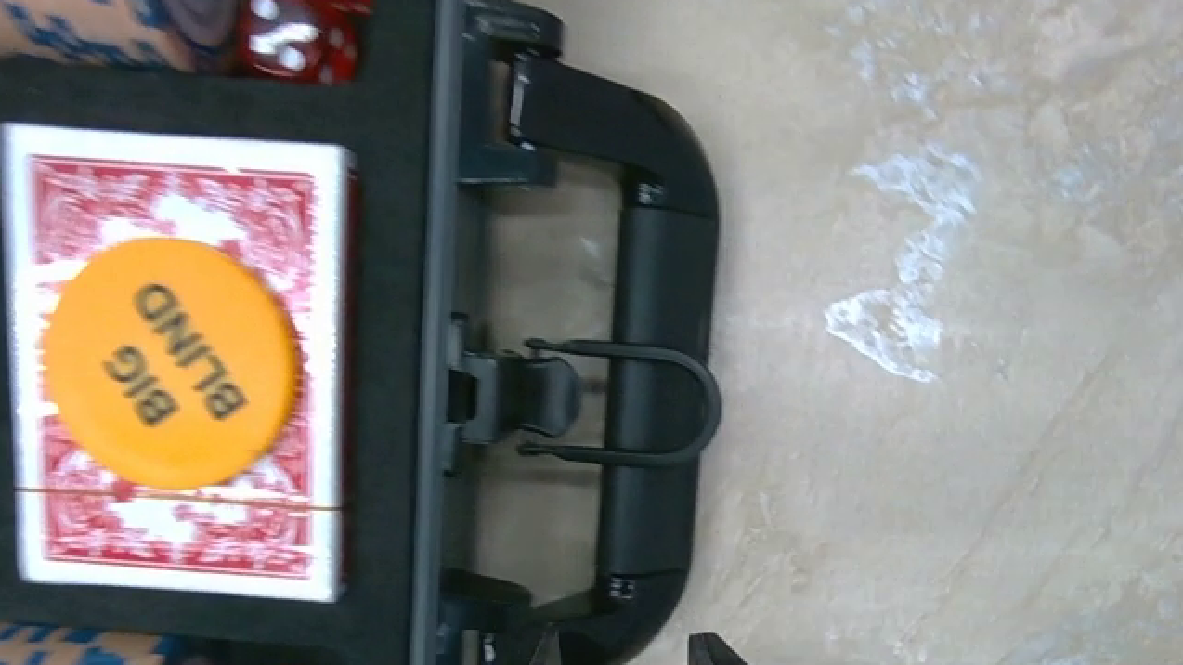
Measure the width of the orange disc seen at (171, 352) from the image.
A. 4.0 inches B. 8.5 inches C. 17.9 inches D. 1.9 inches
D
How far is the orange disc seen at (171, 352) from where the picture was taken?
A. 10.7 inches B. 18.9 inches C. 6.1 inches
C
